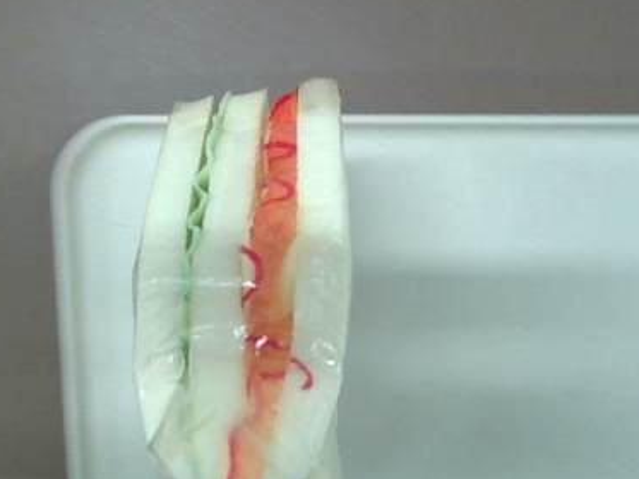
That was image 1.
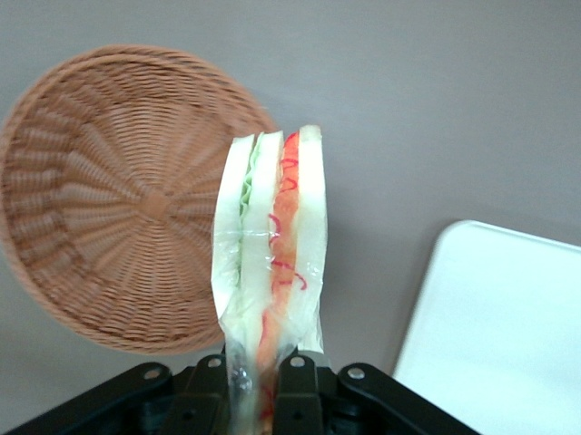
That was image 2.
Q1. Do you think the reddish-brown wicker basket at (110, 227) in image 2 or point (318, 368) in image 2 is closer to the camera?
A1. point (318, 368) in image 2

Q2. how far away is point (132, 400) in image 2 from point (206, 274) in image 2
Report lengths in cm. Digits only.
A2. 28.6

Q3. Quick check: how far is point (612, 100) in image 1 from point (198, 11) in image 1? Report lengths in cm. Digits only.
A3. 18.5

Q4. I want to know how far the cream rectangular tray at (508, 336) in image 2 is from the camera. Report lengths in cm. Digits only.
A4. 39.6

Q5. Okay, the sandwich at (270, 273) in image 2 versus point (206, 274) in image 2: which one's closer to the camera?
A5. sandwich at (270, 273) in image 2

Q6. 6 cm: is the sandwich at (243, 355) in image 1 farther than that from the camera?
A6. yes

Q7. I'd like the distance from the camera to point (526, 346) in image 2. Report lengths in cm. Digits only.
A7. 39.8

